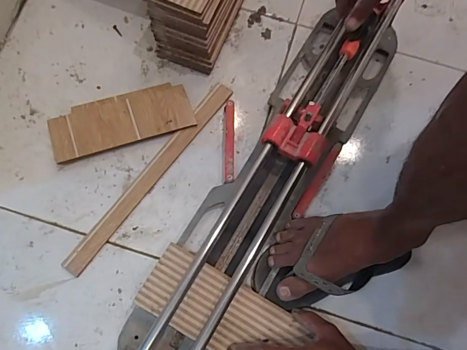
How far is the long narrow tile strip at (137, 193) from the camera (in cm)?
59.5
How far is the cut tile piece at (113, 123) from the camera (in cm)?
61.1
